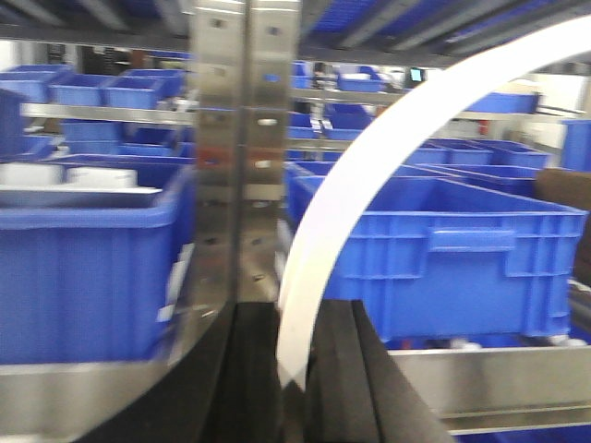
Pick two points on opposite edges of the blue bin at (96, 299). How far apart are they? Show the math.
Real size ≈ 17.0 cm
Opposite edges: (96, 194), (96, 360)
Size in pixels = 360 - 194 = 166 px
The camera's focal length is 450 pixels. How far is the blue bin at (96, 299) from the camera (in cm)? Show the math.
Depth = focal length × real size / size in pixels = 450 × 17.0 / 166 = 46.1 cm
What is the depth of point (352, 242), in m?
0.539
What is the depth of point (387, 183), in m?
0.921
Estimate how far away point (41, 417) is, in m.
0.447
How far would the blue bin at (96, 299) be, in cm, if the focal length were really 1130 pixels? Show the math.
Depth = focal length × real size / size in pixels = 1130 × 17.0 / 166 = 115.7 cm
